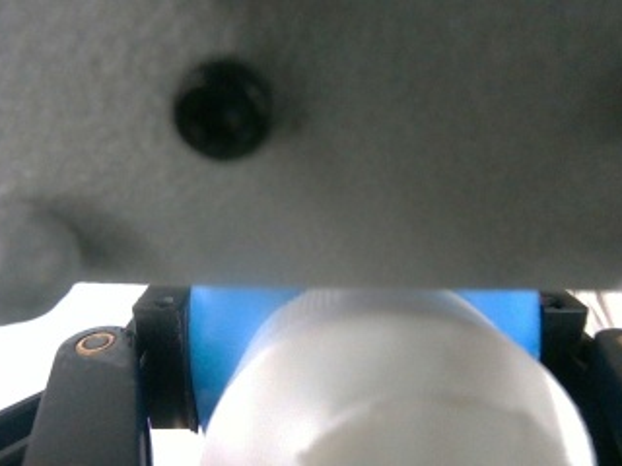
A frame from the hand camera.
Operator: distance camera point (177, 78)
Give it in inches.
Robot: I'd say 1.6 inches.
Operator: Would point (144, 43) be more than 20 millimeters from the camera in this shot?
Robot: yes
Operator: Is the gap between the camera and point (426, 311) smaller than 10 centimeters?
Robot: yes
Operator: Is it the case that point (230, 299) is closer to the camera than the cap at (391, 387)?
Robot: no
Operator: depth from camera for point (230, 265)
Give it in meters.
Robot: 0.054 meters, roughly.
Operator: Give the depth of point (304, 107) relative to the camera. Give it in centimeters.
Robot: Roughly 4.3 centimeters from the viewpoint.
